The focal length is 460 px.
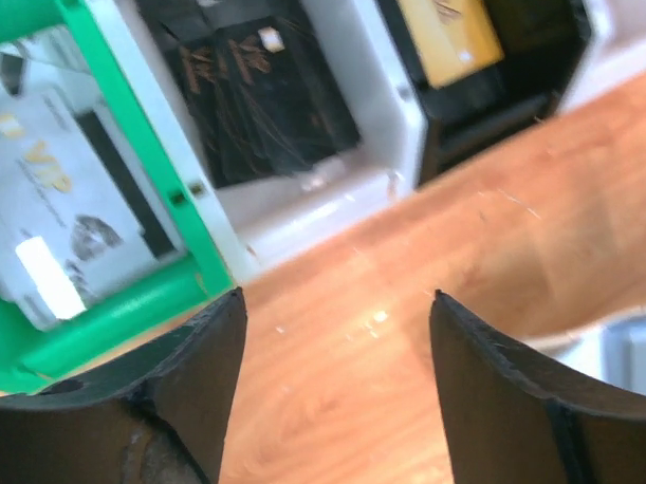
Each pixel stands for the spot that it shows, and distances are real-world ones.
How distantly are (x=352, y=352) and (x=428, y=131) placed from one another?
158mm

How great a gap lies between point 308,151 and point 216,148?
53 mm

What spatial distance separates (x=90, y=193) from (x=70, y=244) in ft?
0.094

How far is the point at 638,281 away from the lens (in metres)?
0.374

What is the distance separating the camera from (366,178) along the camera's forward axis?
265mm

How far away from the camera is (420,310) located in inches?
12.77

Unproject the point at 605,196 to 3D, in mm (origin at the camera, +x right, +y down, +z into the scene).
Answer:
(228, -37, 358)

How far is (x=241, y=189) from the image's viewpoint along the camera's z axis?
27.3 centimetres

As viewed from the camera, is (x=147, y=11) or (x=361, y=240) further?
(x=361, y=240)

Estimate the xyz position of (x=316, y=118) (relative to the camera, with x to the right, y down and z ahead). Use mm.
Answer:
(-4, -73, 271)

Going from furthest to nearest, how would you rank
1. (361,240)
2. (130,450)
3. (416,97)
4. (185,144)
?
(361,240)
(416,97)
(185,144)
(130,450)

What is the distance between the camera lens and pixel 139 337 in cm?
26.4

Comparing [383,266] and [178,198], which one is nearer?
[178,198]

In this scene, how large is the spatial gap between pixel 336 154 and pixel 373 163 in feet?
0.076

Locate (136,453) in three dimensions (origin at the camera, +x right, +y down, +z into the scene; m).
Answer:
(-0.028, 0.032, 0.069)

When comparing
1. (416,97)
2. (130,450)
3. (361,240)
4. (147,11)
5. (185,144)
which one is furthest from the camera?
(361,240)

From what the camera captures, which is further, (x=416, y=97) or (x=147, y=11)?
(x=147, y=11)

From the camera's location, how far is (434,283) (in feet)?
1.068

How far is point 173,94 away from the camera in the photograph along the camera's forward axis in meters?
0.259

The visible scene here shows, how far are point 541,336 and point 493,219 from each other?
0.105 metres

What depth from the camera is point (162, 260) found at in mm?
260

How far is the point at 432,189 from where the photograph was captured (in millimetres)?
319

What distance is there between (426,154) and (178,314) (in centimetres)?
16.3
